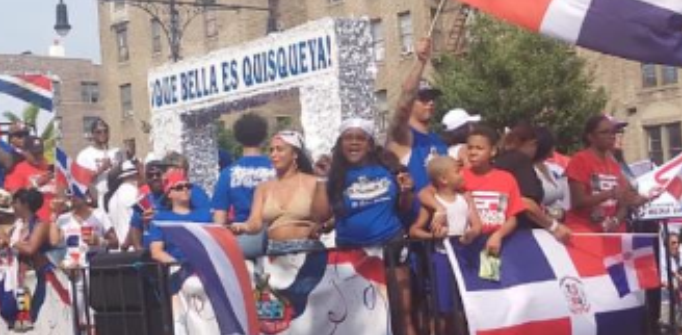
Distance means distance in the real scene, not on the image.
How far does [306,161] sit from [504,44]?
26.6m

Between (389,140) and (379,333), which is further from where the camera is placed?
(389,140)

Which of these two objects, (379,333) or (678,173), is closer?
(379,333)

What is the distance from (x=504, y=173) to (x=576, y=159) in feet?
3.63

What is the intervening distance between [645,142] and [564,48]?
615 centimetres

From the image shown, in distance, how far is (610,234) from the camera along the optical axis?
8.20m

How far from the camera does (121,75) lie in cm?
5598

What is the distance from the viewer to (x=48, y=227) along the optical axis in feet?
32.5

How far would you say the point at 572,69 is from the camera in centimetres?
3496

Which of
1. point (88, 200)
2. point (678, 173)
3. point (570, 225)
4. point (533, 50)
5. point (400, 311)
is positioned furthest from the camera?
point (533, 50)

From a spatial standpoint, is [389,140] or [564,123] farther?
[564,123]

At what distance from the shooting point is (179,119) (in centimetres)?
1408

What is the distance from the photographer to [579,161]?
8604 millimetres

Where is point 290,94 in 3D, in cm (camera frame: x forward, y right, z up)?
(1258, -48, 68)

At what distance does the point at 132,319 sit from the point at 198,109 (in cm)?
507

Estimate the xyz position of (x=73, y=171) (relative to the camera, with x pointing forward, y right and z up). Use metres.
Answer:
(14.78, -2.95, -0.05)

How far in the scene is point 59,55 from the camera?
7896 cm

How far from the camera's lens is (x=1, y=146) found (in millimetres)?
13180

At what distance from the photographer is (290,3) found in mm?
56114

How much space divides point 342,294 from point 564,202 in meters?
2.01

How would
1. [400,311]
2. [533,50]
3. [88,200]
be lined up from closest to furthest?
[400,311] < [88,200] < [533,50]

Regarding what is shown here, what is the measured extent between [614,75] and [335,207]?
1311 inches

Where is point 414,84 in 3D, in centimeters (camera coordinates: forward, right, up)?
(838, 46, 52)
